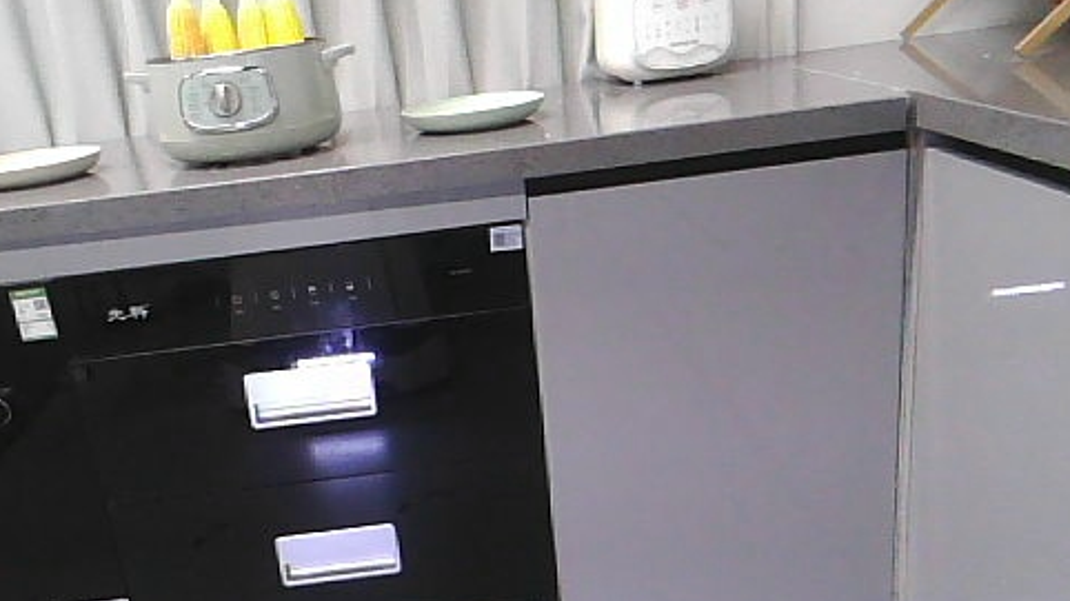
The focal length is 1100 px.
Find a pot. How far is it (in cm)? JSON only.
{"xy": [245, 103], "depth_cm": 136.2}
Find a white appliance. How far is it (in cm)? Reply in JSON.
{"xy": [664, 21], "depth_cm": 165.5}
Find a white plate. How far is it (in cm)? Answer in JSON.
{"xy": [63, 163], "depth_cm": 145.0}
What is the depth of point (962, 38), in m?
1.711
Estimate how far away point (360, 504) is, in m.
1.489
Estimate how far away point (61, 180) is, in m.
1.469
